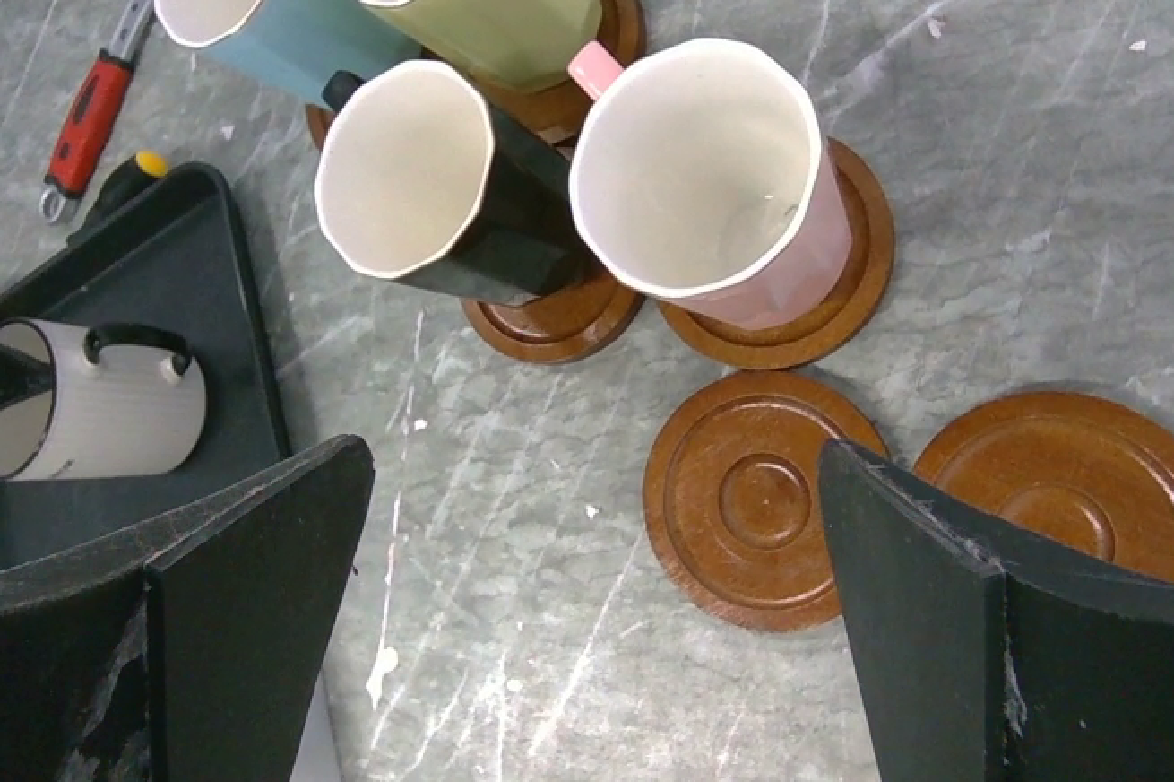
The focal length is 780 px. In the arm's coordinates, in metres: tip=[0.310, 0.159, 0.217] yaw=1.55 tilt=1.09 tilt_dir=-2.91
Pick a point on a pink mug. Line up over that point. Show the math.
Pink mug: pixel (701, 183)
Spot straight below the gripper: (820, 468)
Error right in the picture ≈ -0.030 m
Error up in the picture ≈ 0.112 m
Picture right, in the arm's axes = (cos(yaw), sin(yaw)) = (cos(1.55), sin(1.55)) = (0.021, 1.000)
Picture up, in the arm's axes = (-sin(yaw), cos(yaw)) = (-1.000, 0.021)
Move = error right × picture right + error up × picture up = -0.030 × (0.021, 1.000) + 0.112 × (-1.000, 0.021) = (-0.113, -0.028) m
New position = tip + move = (0.310, 0.159) + (-0.113, -0.028) = (0.197, 0.131) m
Distance to move = √((-0.113)² + (-0.028)²) = 0.116 m
Already lined up (within 0.02 m)? 0.116 ≥ 0.02, so no
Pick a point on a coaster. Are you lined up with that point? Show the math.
Coaster: pixel (733, 465)
Spot straight below the gripper: (820, 468)
Error right in the picture ≈ -0.035 m
Error up in the picture ≈ 0.001 m
Picture right, in the arm's axes = (cos(yaw), sin(yaw)) = (cos(1.55), sin(1.55)) = (0.021, 1.000)
Picture up, in the arm's axes = (-sin(yaw), cos(yaw)) = (-1.000, 0.021)
Move = error right × picture right + error up × picture up = -0.035 × (0.021, 1.000) + 0.001 × (-1.000, 0.021) = (-0.002, -0.035) m
New position = tip + move = (0.310, 0.159) + (-0.002, -0.035) = (0.308, 0.124) m
Distance to move = √((-0.002)² + (-0.035)²) = 0.035 m
Lined up (within 0.02 m)? 0.035 ≥ 0.02, so no
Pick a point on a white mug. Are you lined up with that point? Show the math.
White mug: pixel (110, 425)
Spot straight below the gripper: (820, 468)
Error right in the picture ≈ -0.374 m
Error up in the picture ≈ 0.024 m
Picture right, in the arm's axes = (cos(yaw), sin(yaw)) = (cos(1.55), sin(1.55)) = (0.021, 1.000)
Picture up, in the arm's axes = (-sin(yaw), cos(yaw)) = (-1.000, 0.021)
Move = error right × picture right + error up × picture up = -0.374 × (0.021, 1.000) + 0.024 × (-1.000, 0.021) = (-0.032, -0.373) m
New position = tip + move = (0.310, 0.159) + (-0.032, -0.373) = (0.278, -0.214) m
Distance to move = √((-0.032)² + (-0.373)²) = 0.374 m
Lined up (within 0.02 m)? 0.374 ≥ 0.02, so no
